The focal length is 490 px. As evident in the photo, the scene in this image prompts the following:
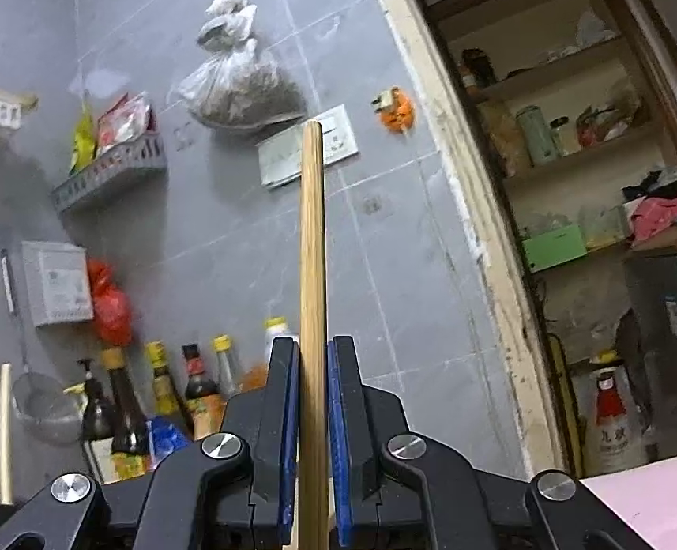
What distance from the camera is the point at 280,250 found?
798mm

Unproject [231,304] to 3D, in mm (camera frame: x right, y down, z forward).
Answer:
(-188, 54, 844)

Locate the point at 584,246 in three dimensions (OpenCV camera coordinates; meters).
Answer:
(0.942, -0.087, 1.687)

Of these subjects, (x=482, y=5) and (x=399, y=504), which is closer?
(x=399, y=504)

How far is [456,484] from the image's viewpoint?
65 mm

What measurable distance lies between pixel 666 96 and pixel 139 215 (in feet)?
6.02

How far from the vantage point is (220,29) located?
2.373 feet

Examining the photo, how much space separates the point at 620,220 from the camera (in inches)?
64.12

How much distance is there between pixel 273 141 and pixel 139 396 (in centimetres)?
53.4

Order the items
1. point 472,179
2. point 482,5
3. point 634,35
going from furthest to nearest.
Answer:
point 482,5, point 634,35, point 472,179

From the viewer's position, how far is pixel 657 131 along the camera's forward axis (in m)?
1.59

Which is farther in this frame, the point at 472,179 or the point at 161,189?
the point at 161,189

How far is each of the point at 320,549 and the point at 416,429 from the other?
66.8 cm

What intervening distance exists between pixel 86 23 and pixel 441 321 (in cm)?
111.0

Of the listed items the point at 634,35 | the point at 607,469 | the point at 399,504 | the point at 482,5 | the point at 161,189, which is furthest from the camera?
the point at 482,5

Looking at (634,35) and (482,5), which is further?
(482,5)

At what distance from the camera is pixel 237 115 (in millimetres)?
731

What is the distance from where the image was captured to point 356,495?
6.8 centimetres

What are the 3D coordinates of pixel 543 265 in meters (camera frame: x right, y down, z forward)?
(0.755, -0.021, 1.686)

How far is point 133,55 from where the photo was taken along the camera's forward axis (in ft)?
3.06

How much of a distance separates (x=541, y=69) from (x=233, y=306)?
5.244 ft

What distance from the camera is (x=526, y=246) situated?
171.2cm

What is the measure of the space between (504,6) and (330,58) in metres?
1.51
